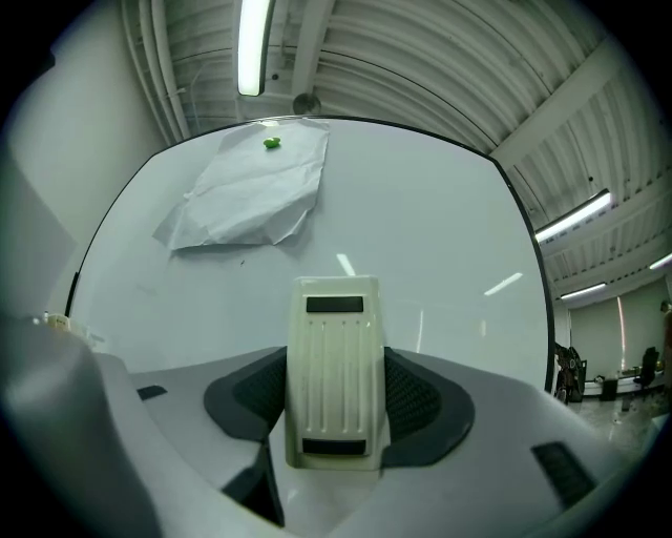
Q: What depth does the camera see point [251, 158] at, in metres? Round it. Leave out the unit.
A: 0.20
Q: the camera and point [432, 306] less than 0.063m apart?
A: No.
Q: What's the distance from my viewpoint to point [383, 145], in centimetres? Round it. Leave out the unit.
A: 21
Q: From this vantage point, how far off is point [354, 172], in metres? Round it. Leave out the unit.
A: 0.18
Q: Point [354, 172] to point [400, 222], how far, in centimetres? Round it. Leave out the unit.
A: 9
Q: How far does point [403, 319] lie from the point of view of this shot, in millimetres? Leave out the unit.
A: 112
